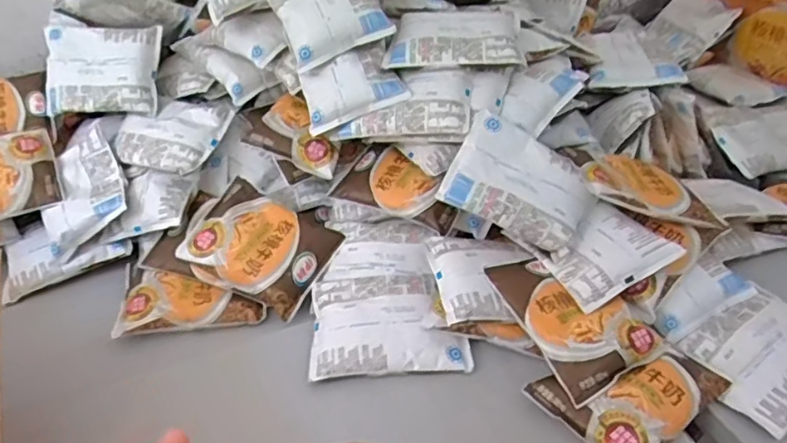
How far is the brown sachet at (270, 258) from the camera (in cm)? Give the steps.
Edges: (211, 208), (318, 279)
Actual span ≈ 12.0 cm
Apparent span = √((318 - 211)² + (279 - 208)²) = 128 px
Focal length ≈ 630 px
Distance = focal length × actual span / apparent span = 630 × 12.0 / 128 = 59.1 cm
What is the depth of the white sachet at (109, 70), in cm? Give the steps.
Edges: (45, 67), (158, 67)
Actual span ≈ 11.8 cm
Apparent span = 158 - 45 = 113 px
Distance = focal length × actual span / apparent span = 630 × 11.8 / 113 = 65.8 cm
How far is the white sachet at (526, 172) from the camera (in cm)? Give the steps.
Edges: (457, 152), (584, 216)
Actual span ≈ 12.2 cm
Apparent span = √((584 - 457)² + (216 - 152)²) = 142 px
Distance = focal length × actual span / apparent span = 630 × 12.2 / 142 = 54.1 cm
